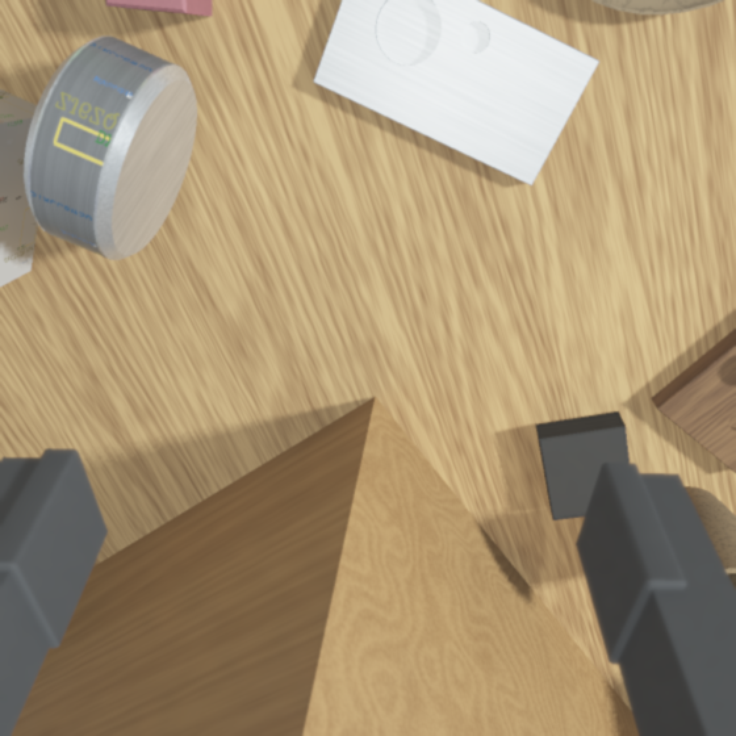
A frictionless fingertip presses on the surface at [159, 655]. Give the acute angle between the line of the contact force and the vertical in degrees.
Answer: 90 deg
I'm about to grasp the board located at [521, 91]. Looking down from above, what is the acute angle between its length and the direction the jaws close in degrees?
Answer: 22 deg
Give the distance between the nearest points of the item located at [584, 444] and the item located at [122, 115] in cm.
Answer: 22 cm
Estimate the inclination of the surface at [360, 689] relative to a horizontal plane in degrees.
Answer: 90 deg
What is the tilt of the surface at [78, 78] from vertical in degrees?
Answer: 44 deg
